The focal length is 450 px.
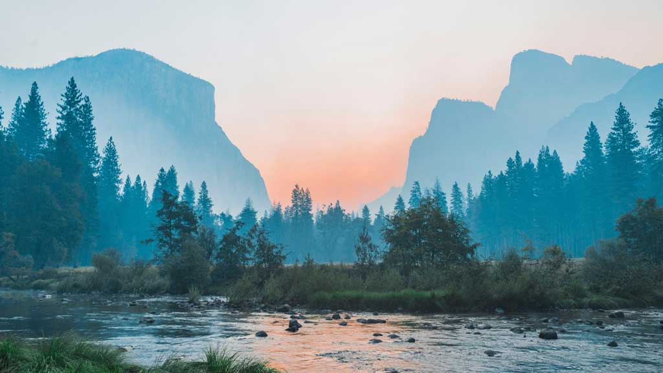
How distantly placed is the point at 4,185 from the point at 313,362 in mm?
60326

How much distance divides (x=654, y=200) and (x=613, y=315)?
67.9ft

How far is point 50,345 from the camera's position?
7488mm

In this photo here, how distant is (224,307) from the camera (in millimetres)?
24188

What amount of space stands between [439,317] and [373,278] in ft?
23.1

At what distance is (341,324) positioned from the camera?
1688 centimetres

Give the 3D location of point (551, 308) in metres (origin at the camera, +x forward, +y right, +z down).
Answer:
(21.66, 10.56, 5.86)

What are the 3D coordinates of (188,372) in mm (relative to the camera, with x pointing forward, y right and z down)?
(7027, -2235, 2891)

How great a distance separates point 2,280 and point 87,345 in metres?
44.4

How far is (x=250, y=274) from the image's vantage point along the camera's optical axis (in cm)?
3045

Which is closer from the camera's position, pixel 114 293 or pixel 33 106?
pixel 114 293

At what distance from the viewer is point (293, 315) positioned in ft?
65.9

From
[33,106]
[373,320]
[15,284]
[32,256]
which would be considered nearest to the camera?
[373,320]

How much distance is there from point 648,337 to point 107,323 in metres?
18.3

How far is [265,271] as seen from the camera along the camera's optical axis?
101 ft

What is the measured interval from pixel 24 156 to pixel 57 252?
21.7 metres

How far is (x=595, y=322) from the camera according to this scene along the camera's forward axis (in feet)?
56.5

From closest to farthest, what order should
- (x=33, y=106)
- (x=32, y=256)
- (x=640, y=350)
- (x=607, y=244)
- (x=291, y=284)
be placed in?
(x=640, y=350) → (x=291, y=284) → (x=607, y=244) → (x=32, y=256) → (x=33, y=106)

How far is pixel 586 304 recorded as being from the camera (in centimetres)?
2284

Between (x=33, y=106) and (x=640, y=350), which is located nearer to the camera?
(x=640, y=350)

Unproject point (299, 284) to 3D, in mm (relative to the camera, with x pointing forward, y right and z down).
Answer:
(25797, -1834, 5612)

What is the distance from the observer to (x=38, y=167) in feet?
172

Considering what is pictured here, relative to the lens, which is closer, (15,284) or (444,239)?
(444,239)
